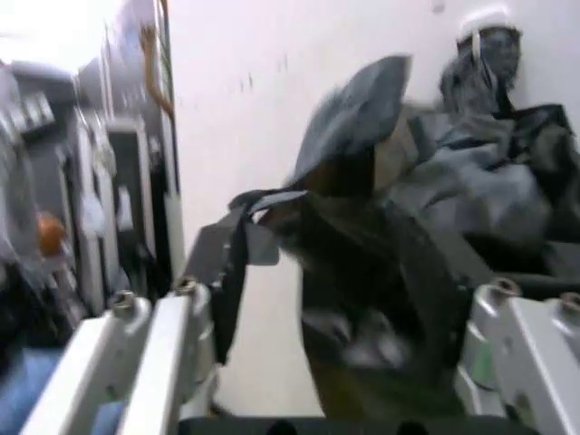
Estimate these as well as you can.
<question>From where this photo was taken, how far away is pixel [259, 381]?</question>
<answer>Looks like 27.2 in.</answer>
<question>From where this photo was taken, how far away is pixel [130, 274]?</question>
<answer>Looks like 42.9 in.</answer>
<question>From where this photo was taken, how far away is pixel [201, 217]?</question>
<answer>Looks like 31.4 in.</answer>
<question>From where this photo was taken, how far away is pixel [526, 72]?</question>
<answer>Looks like 13.0 in.</answer>
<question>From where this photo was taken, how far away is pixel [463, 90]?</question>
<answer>Looks like 13.1 in.</answer>
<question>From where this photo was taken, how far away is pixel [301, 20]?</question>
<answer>Looks like 21.1 in.</answer>
